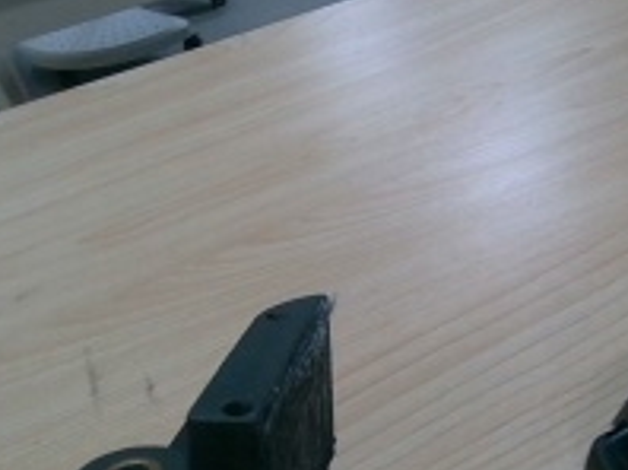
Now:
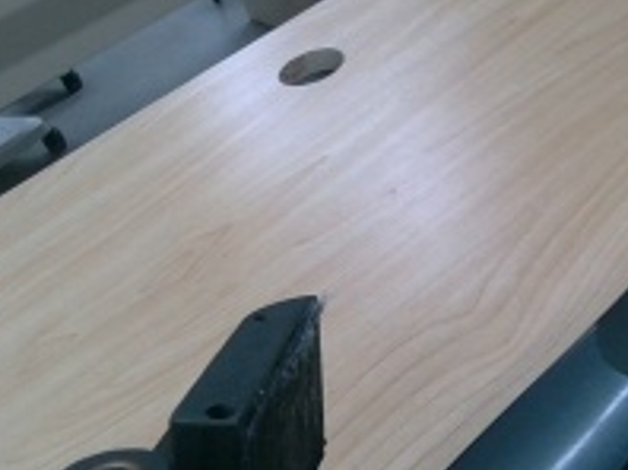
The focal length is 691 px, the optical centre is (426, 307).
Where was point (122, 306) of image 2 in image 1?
[400, 125]
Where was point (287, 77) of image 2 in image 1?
out of view
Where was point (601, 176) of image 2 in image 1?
out of view
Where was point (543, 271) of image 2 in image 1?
out of view
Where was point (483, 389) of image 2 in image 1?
out of view
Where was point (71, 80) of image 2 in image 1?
out of view
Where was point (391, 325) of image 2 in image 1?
out of view
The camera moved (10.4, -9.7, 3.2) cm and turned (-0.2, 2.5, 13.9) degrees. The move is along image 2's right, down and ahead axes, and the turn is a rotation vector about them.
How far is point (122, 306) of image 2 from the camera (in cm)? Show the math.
In image 1: (400, 125)
Lens distortion: small
Without the rotation = (400, 125) rotated by (0.2, -2.5, -13.9) degrees = (326, 137)
Disparity in x = 326 − 122 = 204 px
Pixels from centre = 326 − 426 = -100 px
Depth = (focal length × move right − pixels from centre × move ahead) ÷ disparity = (691 × 10.4 − (-100) × 3.2) ÷ 204 = (7186.4 − (-320)) ÷ 204 = 7506.4 ÷ 204 = 36.8 cm
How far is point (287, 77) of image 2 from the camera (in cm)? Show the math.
In image 1: out of view, so can't triangulate
Depth ≈ 49.5 cm
